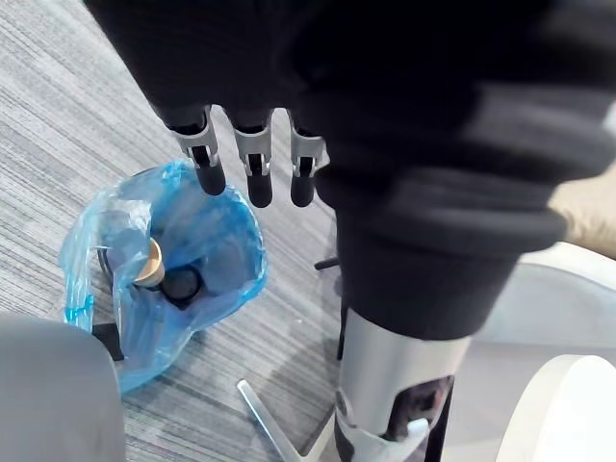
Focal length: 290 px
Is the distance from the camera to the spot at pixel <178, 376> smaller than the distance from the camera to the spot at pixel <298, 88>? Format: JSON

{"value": false}

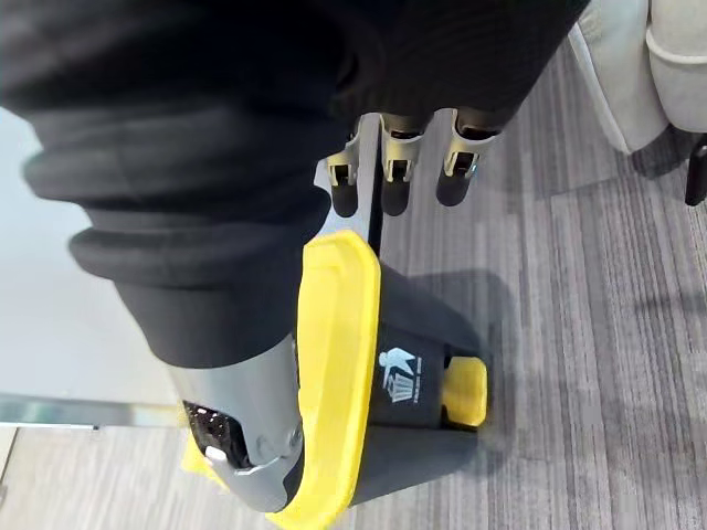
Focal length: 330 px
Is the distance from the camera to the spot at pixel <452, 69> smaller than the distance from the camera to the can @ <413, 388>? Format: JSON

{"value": true}

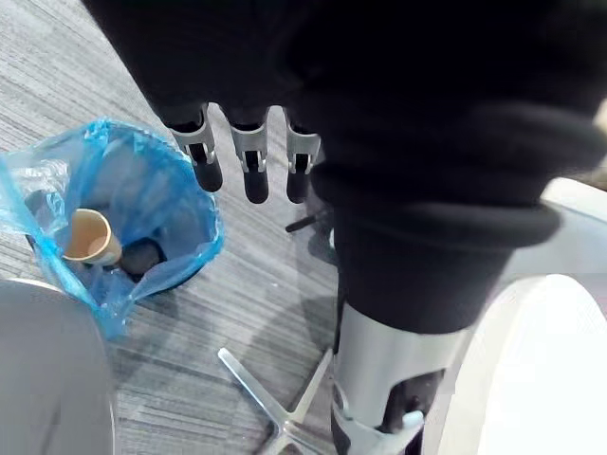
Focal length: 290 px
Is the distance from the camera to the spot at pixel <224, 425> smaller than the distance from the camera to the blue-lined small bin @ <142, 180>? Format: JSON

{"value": false}

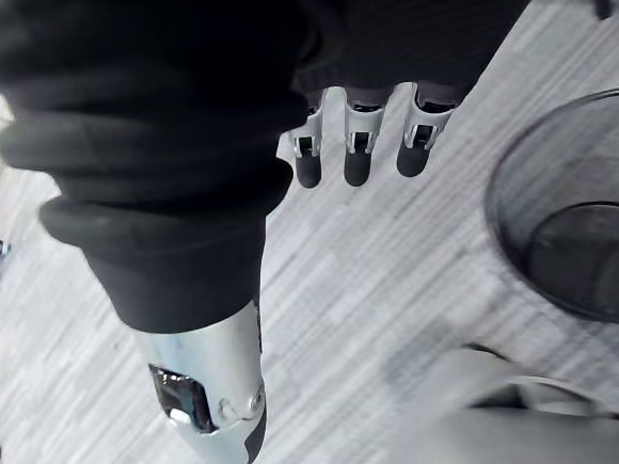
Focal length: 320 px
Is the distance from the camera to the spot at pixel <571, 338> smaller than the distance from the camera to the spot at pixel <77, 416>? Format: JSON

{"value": true}

